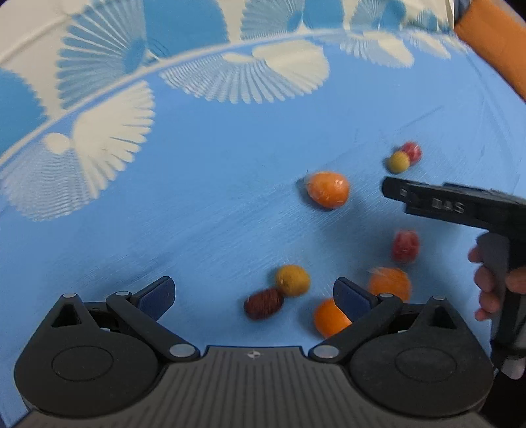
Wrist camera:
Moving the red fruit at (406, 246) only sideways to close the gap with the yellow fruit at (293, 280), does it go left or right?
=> left
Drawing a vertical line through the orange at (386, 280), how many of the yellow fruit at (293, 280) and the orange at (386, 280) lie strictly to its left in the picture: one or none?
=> one
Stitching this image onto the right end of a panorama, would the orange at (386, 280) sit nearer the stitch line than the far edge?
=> no
